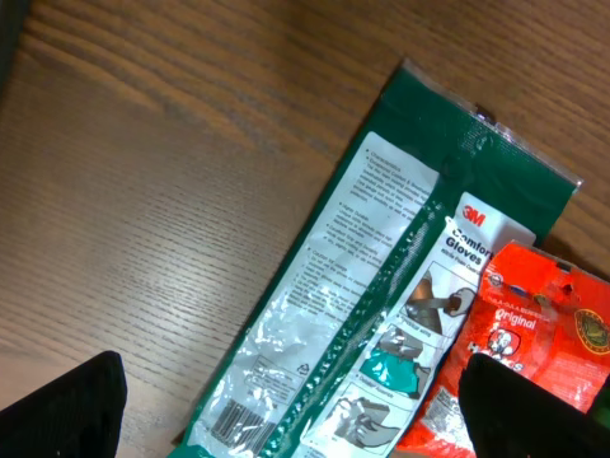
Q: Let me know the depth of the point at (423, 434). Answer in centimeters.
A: The depth is 28.2 cm.
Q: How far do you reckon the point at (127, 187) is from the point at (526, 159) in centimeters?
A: Roughly 24.9 cm in a straight line.
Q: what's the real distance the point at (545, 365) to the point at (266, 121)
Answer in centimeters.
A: roughly 22.6 cm
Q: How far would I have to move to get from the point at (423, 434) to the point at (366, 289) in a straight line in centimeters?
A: My estimate is 11.2 cm.
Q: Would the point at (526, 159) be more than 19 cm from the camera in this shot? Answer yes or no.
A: Yes.
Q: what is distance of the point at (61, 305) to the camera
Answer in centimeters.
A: About 26.4 cm from the camera.
